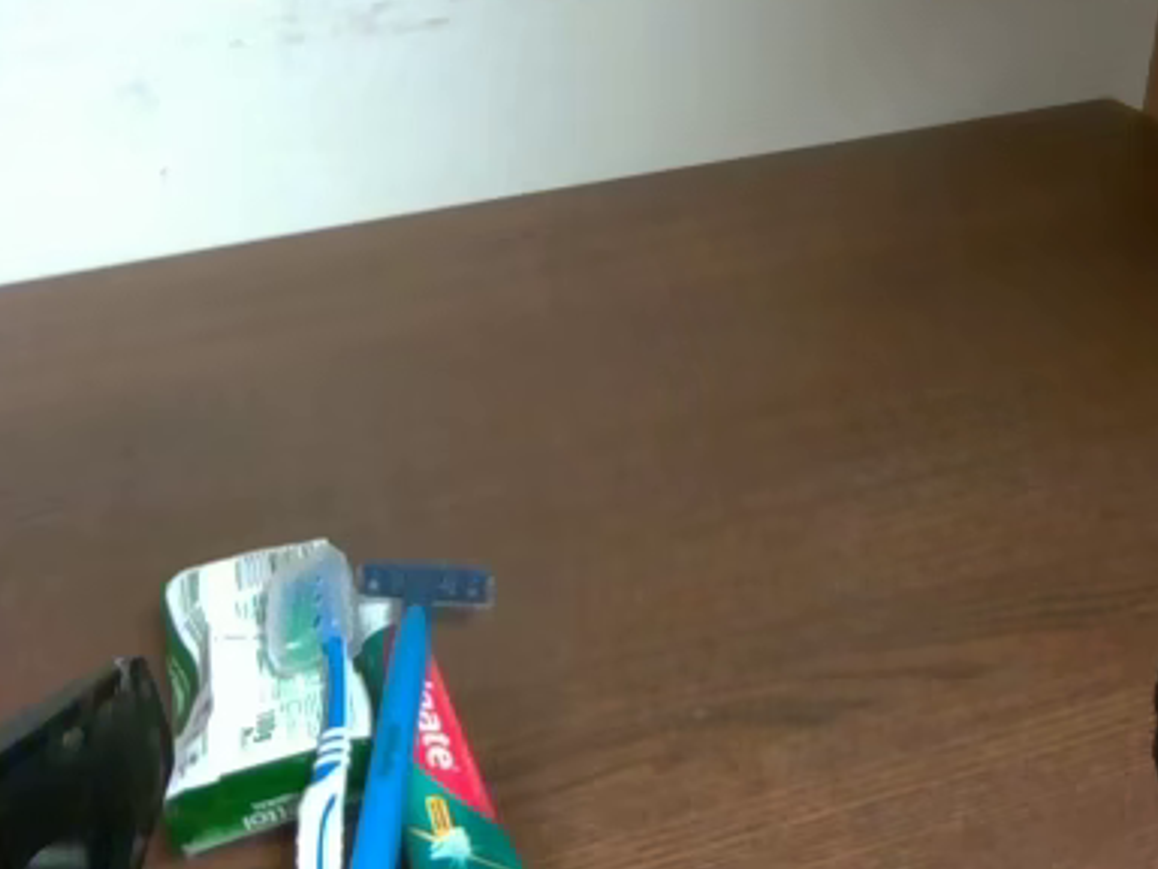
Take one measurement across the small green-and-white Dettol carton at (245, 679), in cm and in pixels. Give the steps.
Actual size: about 8.6 cm
Edges: (243, 838), (247, 554)
Apparent size = sqrt((247 - 243)^2 + (838 - 554)^2) = 284 px
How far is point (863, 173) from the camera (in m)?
0.63
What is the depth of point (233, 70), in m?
0.54
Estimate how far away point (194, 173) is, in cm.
56.6
